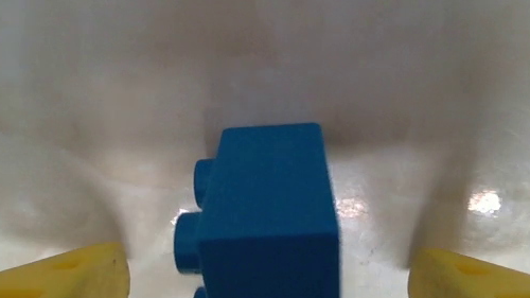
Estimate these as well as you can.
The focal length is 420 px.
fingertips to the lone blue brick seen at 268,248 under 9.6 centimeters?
Yes.
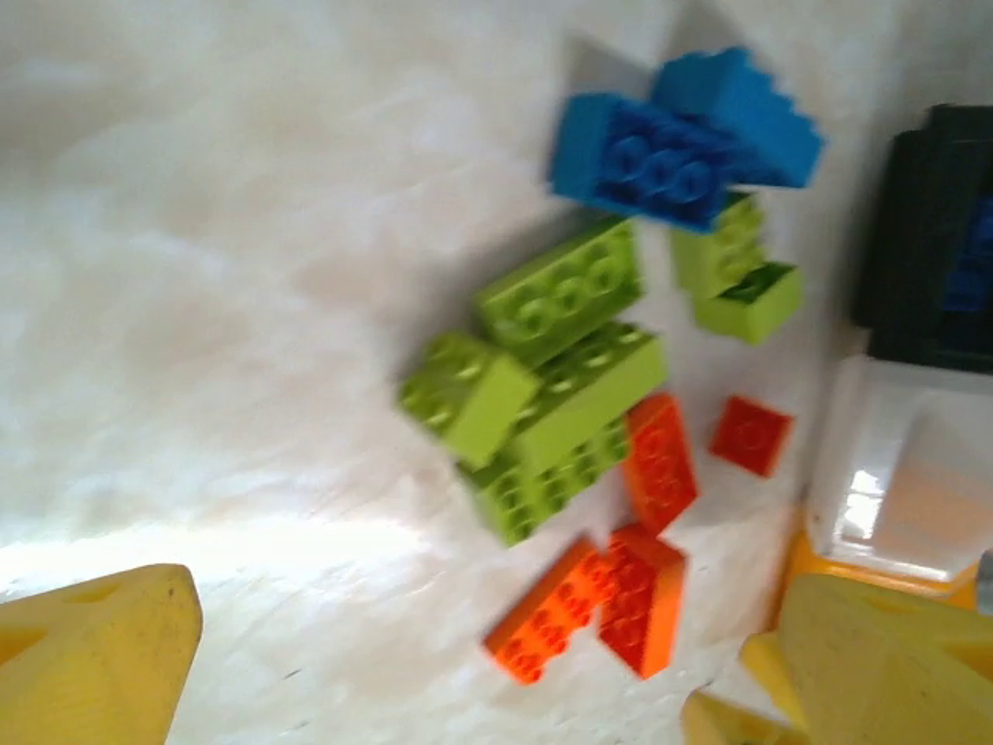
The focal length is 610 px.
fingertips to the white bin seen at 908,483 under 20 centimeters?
No.
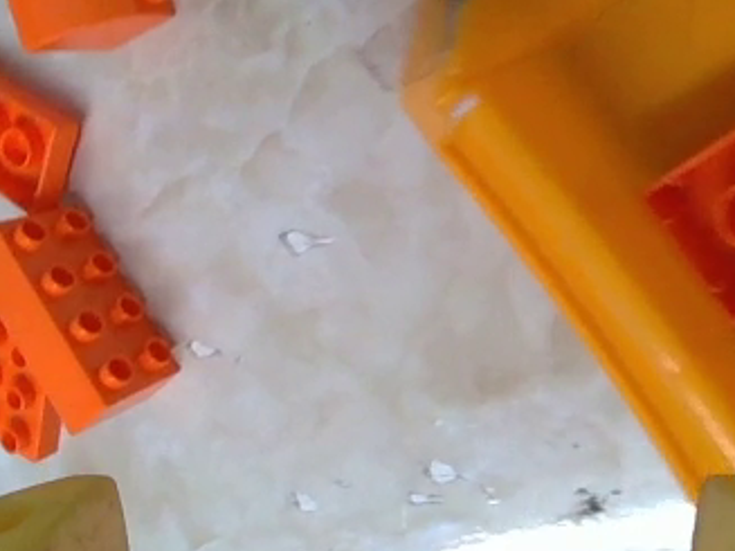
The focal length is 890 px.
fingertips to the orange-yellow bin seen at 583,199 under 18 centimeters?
Yes.
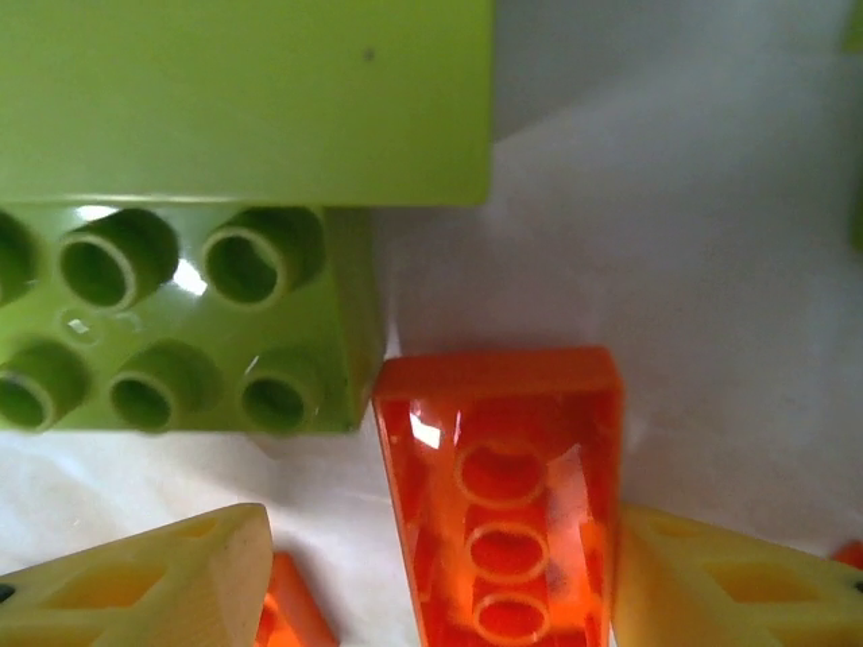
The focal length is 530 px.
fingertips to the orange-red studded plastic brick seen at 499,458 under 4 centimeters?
Yes.
